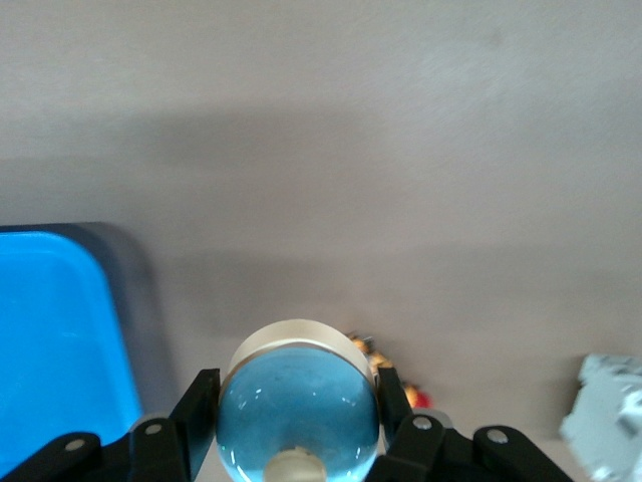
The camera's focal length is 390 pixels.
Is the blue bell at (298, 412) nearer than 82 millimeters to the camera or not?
no
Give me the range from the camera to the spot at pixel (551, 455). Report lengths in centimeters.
about 31.9 centimeters
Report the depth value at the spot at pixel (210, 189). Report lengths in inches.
about 10.0 inches
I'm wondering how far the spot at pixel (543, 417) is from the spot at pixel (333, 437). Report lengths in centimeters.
about 26.6 centimeters
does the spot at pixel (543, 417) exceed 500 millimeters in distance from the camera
no
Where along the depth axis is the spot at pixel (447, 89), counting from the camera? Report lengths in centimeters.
about 23.0 centimeters
